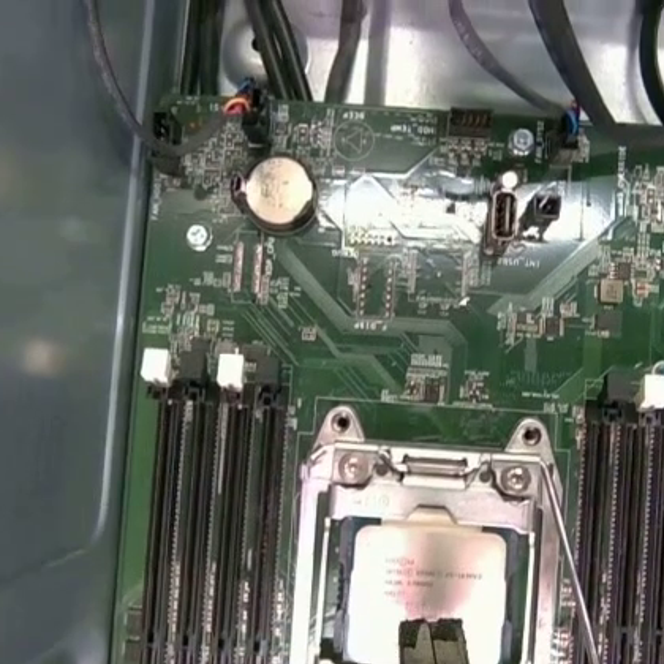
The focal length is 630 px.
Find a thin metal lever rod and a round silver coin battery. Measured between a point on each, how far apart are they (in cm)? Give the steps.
Thin metal lever rod: pixel (573, 577), depth ≈ 18.1 cm
Round silver coin battery: pixel (275, 190), depth ≈ 18.2 cm
Offset across the image ≈ 14.2 cm
Depth offset = 18.2 − 18.1 = 0.1 cm
Straight-line distance = √(offset across the image² + depth offset²) = √(14.2² + 0.1²) = 14.2 cm
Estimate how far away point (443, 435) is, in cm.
18.5
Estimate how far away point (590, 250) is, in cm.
18.7
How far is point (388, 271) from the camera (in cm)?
18.7
